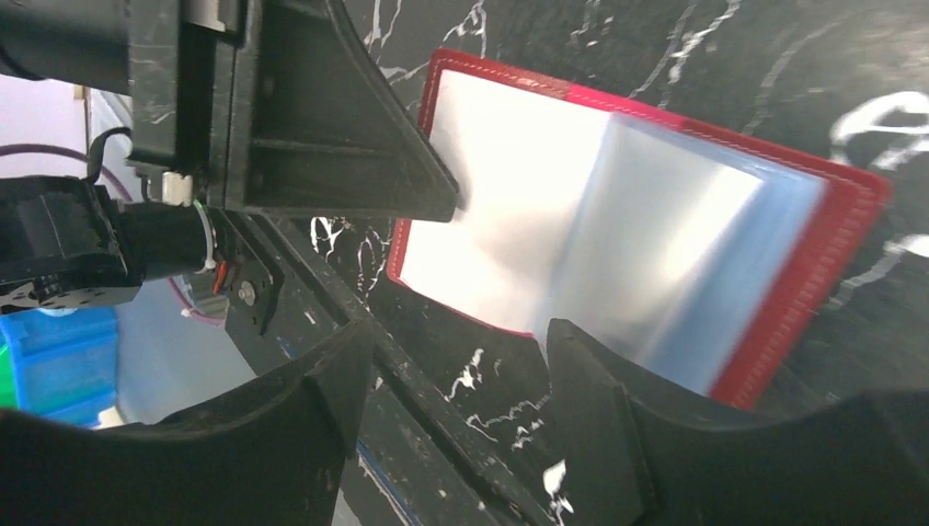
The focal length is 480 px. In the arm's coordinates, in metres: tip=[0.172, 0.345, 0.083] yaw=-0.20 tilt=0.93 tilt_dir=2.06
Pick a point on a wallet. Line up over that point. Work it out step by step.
Wallet: pixel (646, 225)
Where the gripper would land: (554, 291)
Error right in the image ≈ 0.037 m
Error up in the image ≈ 0.030 m
Image right, in the arm's axes = (cos(yaw), sin(yaw)) = (cos(-0.20), sin(-0.20)) = (0.980, -0.199)
Image up, in the arm's axes = (-sin(yaw), cos(yaw)) = (0.199, 0.980)
Move = error right × image right + error up × image up = 0.037 × (0.980, -0.199) + 0.030 × (0.199, 0.980) = (0.042, 0.022) m
Target = tip + move = (0.172, 0.345) + (0.042, 0.022) = (0.214, 0.367) m
Distance to move = √(0.042² + 0.022²) = 0.047 m
Lined up before moving (within 0.02 m)? 0.047 ≥ 0.02, so no
